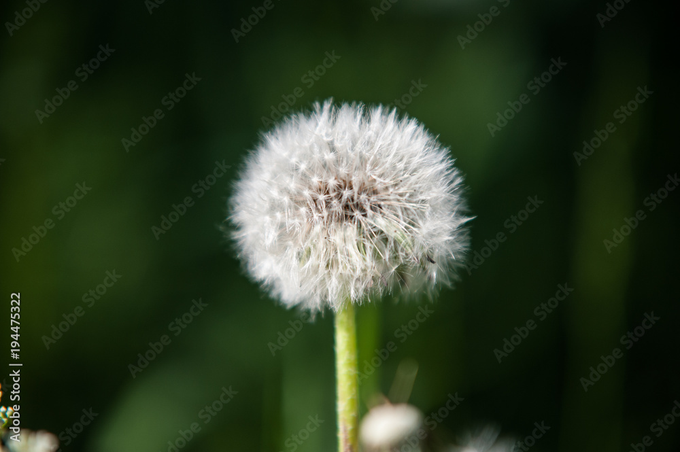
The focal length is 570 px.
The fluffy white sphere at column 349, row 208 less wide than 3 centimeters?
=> no
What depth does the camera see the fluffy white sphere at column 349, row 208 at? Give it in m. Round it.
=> 0.11 meters
